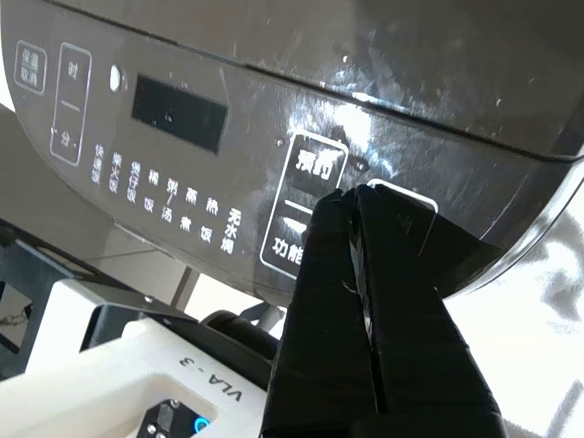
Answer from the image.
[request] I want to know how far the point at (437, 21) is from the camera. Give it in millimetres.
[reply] 119 mm
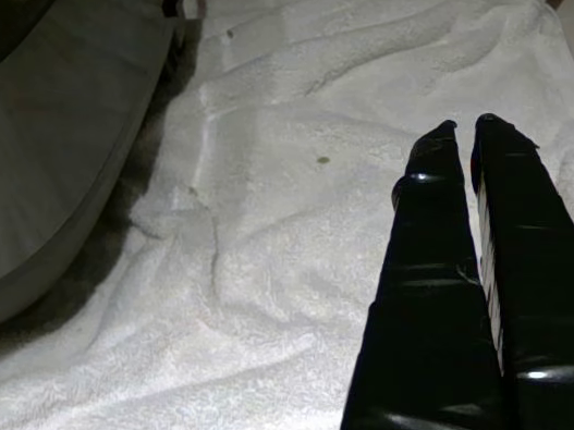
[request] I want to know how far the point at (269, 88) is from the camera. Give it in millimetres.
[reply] 476 mm
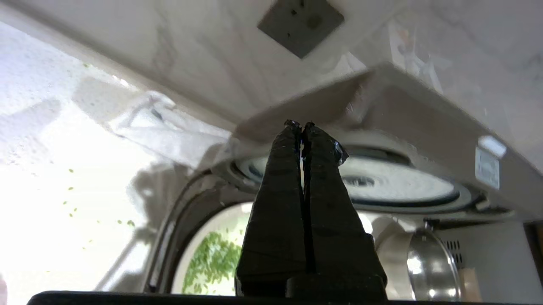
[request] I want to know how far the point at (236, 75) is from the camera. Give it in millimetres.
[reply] 515 mm
